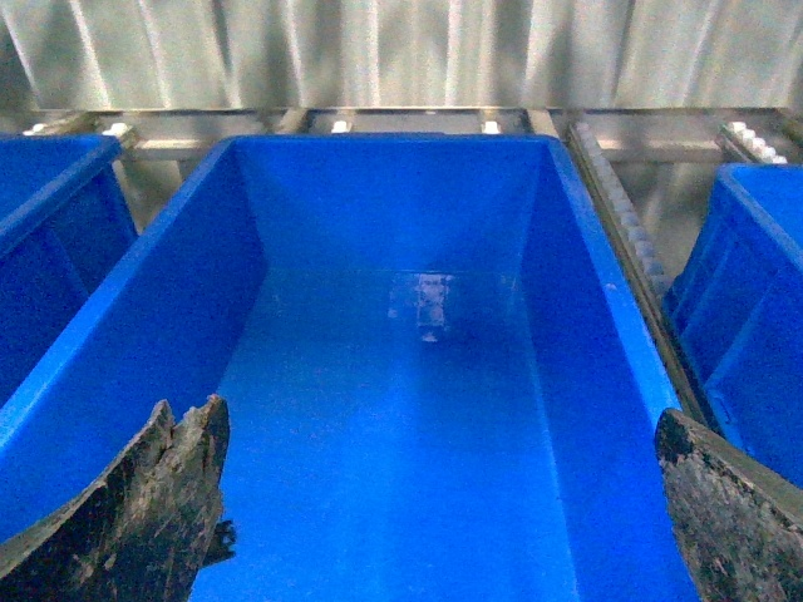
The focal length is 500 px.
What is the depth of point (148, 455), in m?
0.080
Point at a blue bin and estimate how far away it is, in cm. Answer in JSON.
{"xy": [405, 307], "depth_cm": 59.9}
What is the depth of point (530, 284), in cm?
57.2
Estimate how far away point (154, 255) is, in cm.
39.2
